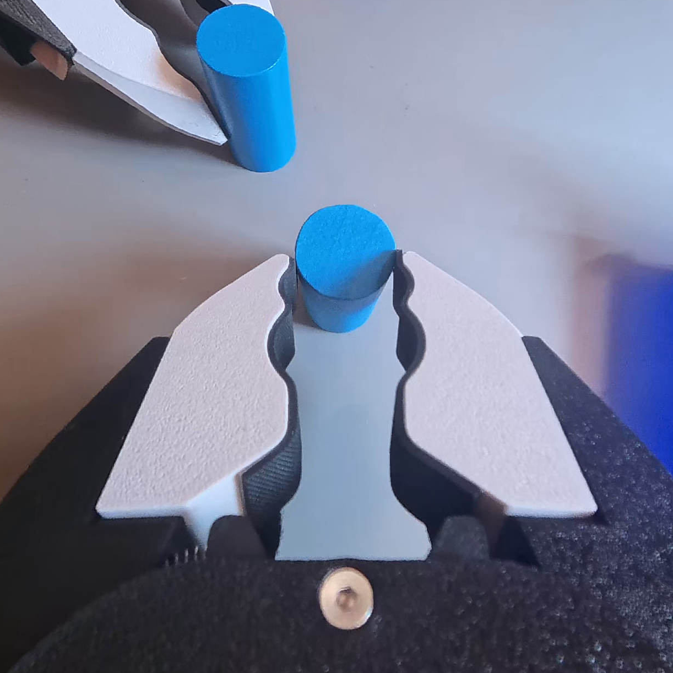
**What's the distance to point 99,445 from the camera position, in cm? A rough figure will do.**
7 centimetres

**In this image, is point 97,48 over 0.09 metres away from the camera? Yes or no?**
yes

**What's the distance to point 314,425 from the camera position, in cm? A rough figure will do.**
18 centimetres

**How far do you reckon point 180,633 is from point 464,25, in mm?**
262 millimetres

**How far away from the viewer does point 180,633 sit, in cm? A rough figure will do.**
5 centimetres

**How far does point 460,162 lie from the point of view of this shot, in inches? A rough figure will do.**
8 inches

